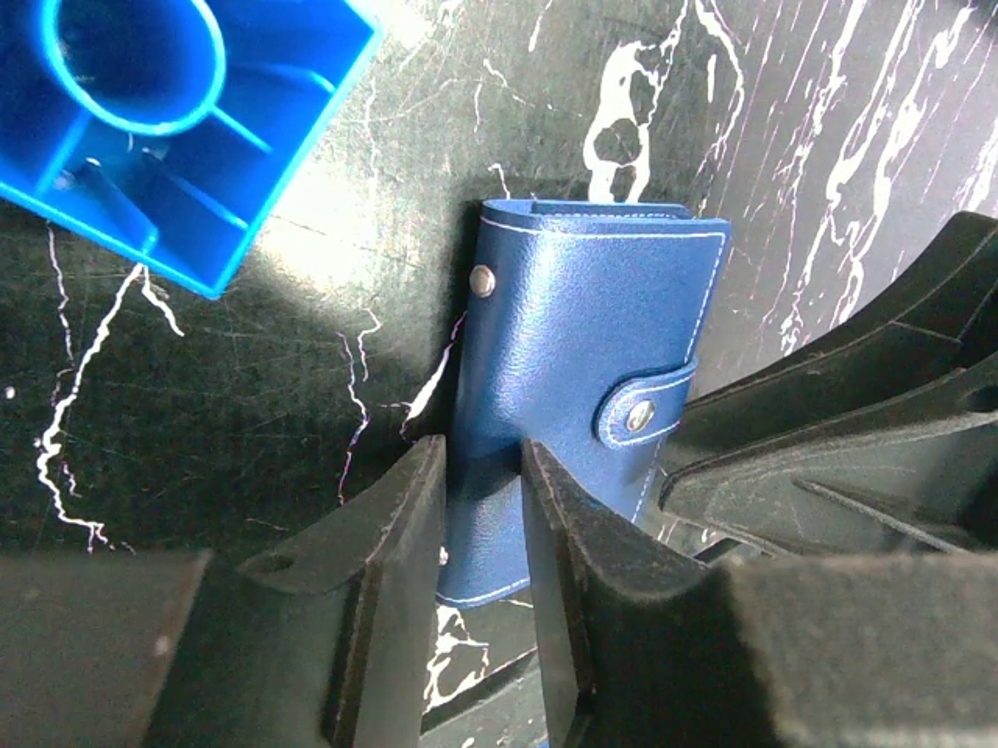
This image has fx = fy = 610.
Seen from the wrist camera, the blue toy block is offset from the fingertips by 2.6cm left.
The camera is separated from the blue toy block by 5.3cm.
